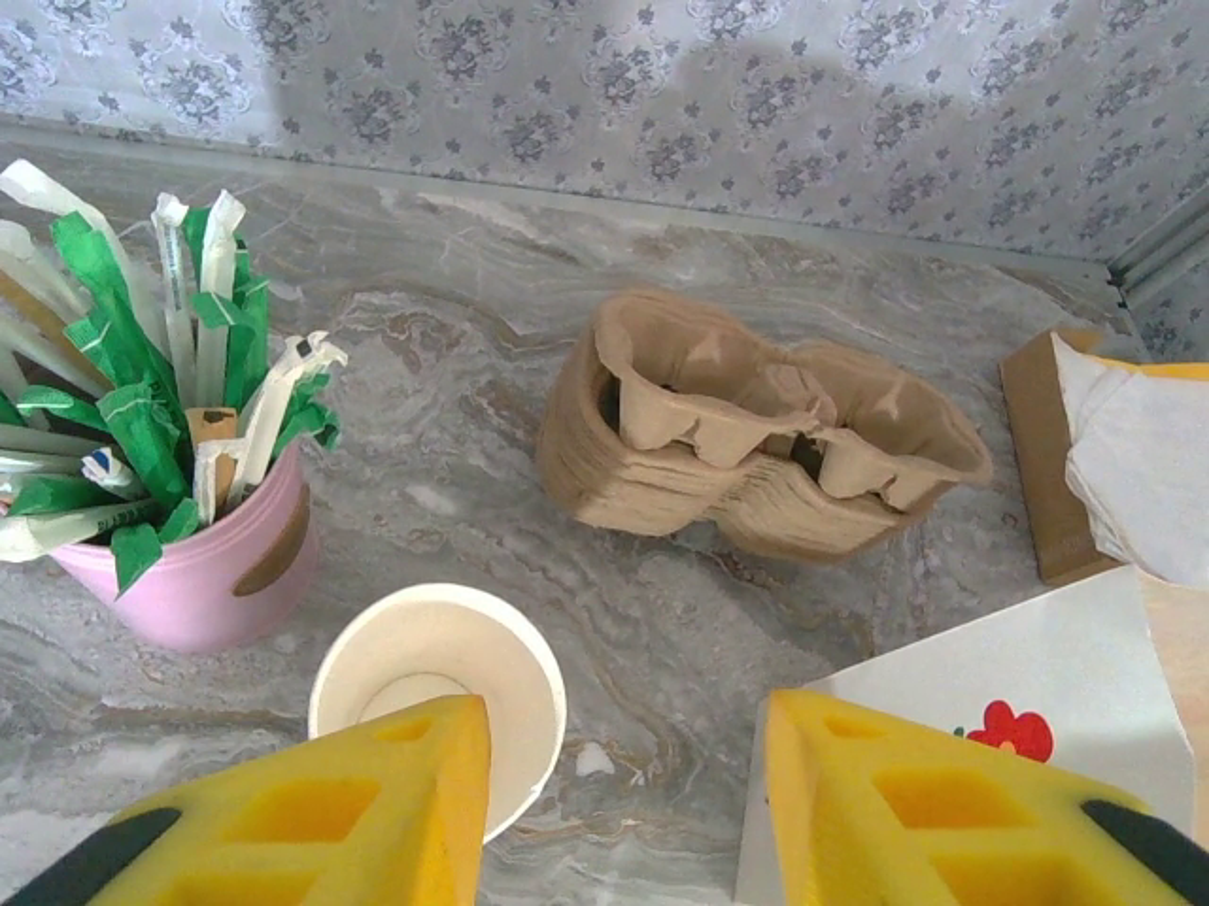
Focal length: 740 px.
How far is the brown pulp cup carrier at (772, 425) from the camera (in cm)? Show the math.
Real size ≈ 12.1 cm
Opposite edges: (738, 545), (794, 350)
Size in the image = √((794 − 738)² + (545 − 350)²) = 203 px
Distance from the camera = focal length × real size ÷ size in the image = 740 × 12.1 ÷ 203 = 44.1 cm
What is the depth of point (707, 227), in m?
0.629
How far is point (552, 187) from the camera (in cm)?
61.8
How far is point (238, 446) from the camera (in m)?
0.210
